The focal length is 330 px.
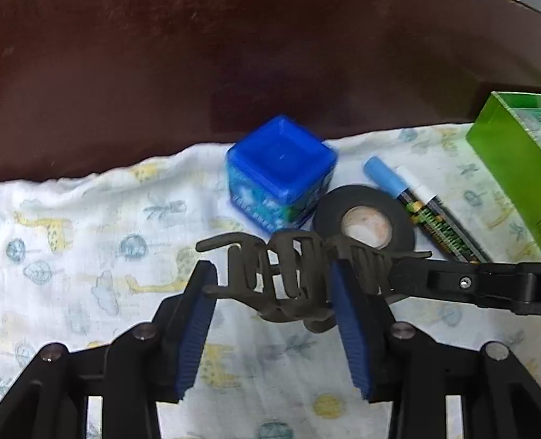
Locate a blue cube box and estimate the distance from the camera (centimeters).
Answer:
(280, 172), 18.6 centimeters

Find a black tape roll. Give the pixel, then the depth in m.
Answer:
(364, 220), 0.218 m

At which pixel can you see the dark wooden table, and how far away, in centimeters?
(197, 53), 16.9 centimeters

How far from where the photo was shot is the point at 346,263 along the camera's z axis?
0.116 metres

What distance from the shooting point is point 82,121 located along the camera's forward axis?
17.8 centimetres

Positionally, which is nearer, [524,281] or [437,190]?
[524,281]

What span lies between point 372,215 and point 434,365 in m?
0.164

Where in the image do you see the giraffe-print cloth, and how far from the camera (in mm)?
(54, 244), 201 mm

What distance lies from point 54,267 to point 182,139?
0.432 ft

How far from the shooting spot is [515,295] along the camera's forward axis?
0.088 meters

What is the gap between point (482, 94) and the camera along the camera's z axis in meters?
0.267

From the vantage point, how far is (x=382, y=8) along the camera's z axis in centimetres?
17.1

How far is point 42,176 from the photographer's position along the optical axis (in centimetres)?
19.9

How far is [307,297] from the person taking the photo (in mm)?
117

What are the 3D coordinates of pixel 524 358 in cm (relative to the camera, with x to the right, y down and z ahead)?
(19.4, 11.5, 17.7)

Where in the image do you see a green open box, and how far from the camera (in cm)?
(533, 172), 22.9 cm

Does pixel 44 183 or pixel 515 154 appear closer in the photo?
pixel 44 183

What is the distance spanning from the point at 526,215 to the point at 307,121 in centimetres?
23.8

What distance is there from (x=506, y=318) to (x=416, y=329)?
0.641ft

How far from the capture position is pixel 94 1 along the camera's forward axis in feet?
0.401

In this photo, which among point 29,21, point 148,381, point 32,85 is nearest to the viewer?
point 148,381

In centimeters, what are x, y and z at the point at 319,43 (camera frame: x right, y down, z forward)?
(3.1, -11.2, 18.4)
